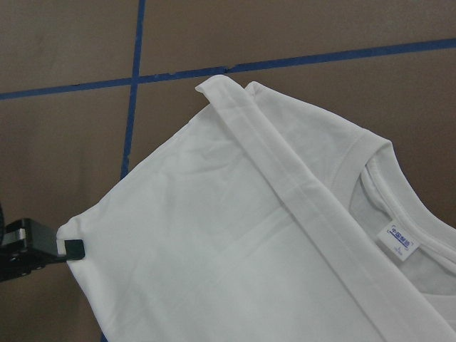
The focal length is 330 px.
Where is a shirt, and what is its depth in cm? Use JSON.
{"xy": [247, 231], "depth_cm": 34.0}
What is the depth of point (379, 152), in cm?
32.0
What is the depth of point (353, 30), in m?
0.355
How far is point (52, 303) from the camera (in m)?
0.390
